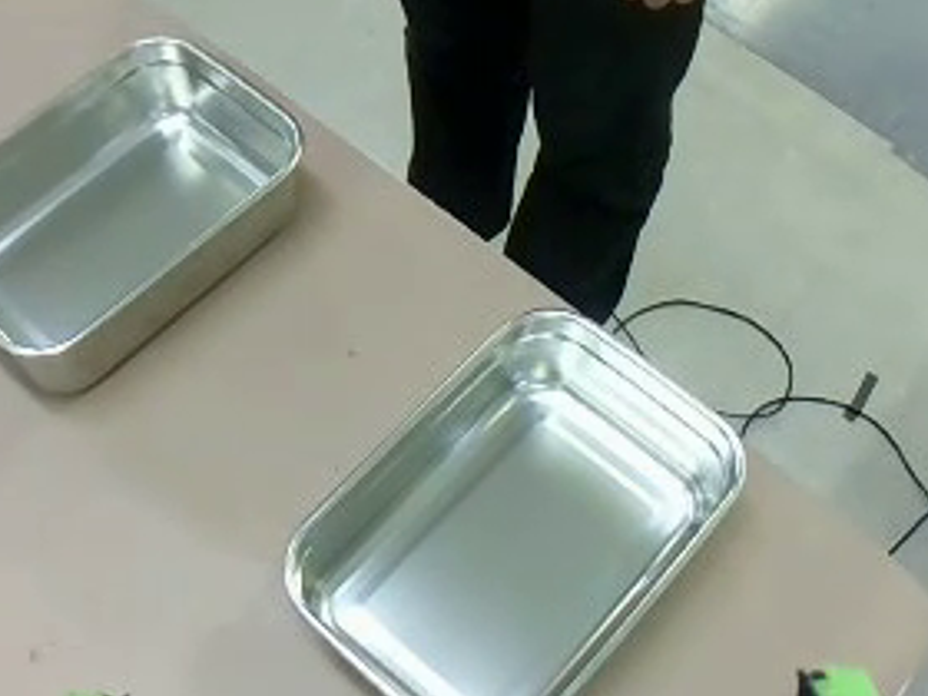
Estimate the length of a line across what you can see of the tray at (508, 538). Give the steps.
Physical span ≈ 13.0 cm
Opposite edges: (414, 419), (627, 632)
Apparent span = √((627 − 414)² + (632 − 419)²) = 301 px
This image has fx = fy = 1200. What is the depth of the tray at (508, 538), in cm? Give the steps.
Depth = focal length × physical span / apparent span = 1200 × 13.0 / 301 = 51.8 cm
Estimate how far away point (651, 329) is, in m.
1.653
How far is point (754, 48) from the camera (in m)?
1.932
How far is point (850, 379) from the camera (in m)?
1.616
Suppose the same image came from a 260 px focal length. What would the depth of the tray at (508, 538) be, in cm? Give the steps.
Depth = focal length × physical span / apparent span = 260 × 13.0 / 301 = 11.2 cm
